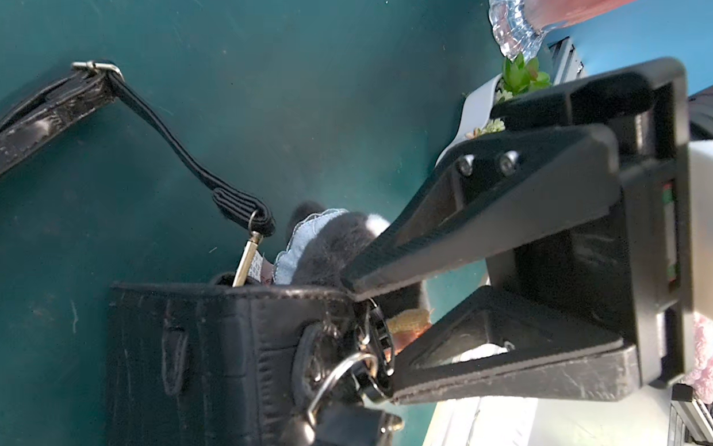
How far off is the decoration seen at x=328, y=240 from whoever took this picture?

Approximately 18.7 cm

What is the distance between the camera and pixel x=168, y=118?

Approximately 21.6 cm

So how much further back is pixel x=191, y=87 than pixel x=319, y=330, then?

Approximately 10.8 cm

